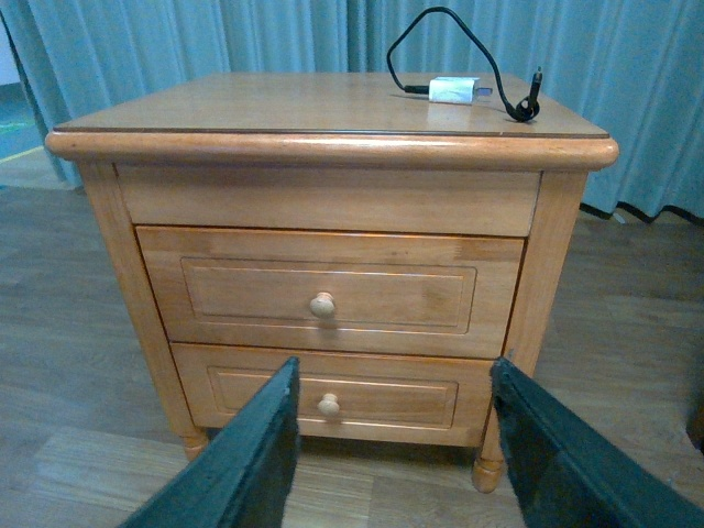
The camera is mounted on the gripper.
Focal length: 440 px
Question: Next, the distance between the spot at (150, 48) and the spot at (263, 457). Measure in millimeters. Reply in plain English.
Answer: The straight-line distance between the spot at (150, 48) and the spot at (263, 457) is 1523 millimetres.

Question: Find the distance between the spot at (275, 56) and the camera. Measure in millimeters. Reply in plain English.
Answer: The camera sees the spot at (275, 56) at a depth of 1260 millimetres.

Question: If you measured straight from the spot at (362, 307) to the spot at (185, 180) with a ruler, what would you get (millimeters)? Reply in plain English.
Answer: The spot at (185, 180) lies at a distance from the spot at (362, 307) of about 205 millimetres.

Question: How far away from the viewer does the spot at (325, 374) sit (millimeters)? Reply in plain English.
Answer: The z-distance from the camera to the spot at (325, 374) is 497 millimetres.

Question: Ranking the spot at (535, 264) and the spot at (150, 48) by distance from the camera, which comes out farther? Reply in plain English.
Answer: Between the spot at (150, 48) and the spot at (535, 264), the one that lies farther from the camera is the spot at (150, 48).

